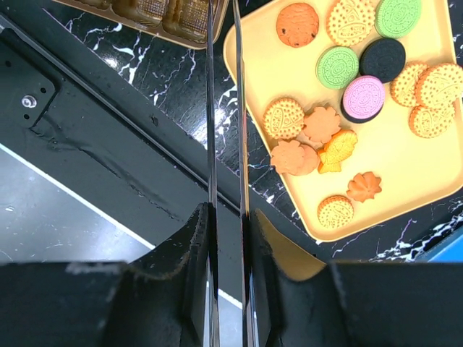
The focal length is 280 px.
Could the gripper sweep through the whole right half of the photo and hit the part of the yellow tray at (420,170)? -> yes
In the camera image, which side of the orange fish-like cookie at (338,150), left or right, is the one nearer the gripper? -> left
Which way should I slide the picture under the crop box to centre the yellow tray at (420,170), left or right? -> left
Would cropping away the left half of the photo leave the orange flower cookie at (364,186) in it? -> yes
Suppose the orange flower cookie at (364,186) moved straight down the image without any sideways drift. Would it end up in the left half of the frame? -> no
